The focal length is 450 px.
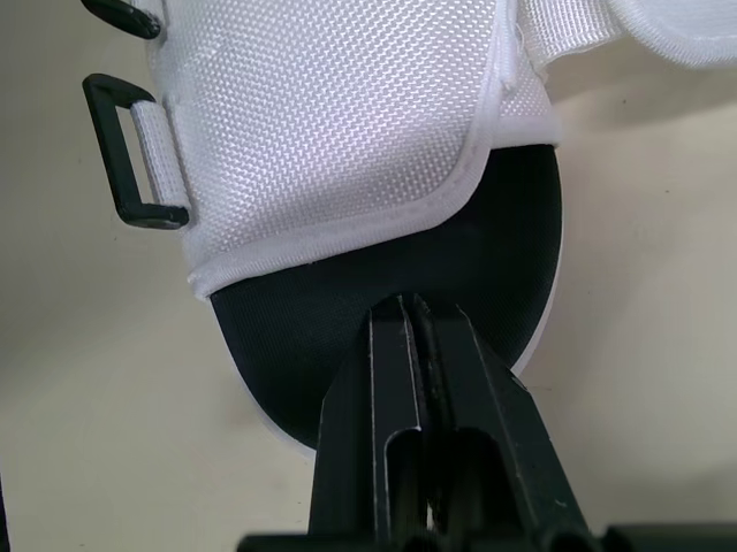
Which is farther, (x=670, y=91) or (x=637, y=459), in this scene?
(x=670, y=91)

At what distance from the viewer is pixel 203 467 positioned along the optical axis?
112 mm

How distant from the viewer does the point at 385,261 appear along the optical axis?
4.09 inches

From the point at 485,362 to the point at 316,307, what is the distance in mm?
47

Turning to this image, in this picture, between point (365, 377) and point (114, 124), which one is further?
point (114, 124)

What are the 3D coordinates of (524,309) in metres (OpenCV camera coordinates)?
(0.034, 0.007, 0.100)

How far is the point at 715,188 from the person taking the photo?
0.119m

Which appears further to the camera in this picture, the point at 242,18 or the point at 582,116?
the point at 582,116

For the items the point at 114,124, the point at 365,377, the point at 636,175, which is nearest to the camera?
the point at 365,377

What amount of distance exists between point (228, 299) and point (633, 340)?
0.321ft

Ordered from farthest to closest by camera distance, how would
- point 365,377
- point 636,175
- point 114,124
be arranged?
point 636,175, point 114,124, point 365,377

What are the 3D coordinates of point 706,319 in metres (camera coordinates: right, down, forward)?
(0.081, 0.010, 0.108)

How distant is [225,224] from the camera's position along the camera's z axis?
0.321 ft

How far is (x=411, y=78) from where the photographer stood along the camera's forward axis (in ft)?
0.296

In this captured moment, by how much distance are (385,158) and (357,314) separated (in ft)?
0.116

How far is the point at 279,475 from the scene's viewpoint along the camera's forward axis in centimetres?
10.8

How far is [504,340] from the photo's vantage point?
99mm

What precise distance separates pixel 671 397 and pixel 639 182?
5.7 cm

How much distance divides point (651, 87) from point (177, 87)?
131 millimetres

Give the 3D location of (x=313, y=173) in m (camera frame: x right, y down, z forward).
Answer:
(-0.012, -0.022, 0.093)

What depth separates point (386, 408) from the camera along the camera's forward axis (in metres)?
0.062

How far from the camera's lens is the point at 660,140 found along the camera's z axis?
0.410 ft

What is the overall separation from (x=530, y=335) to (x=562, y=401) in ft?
0.062
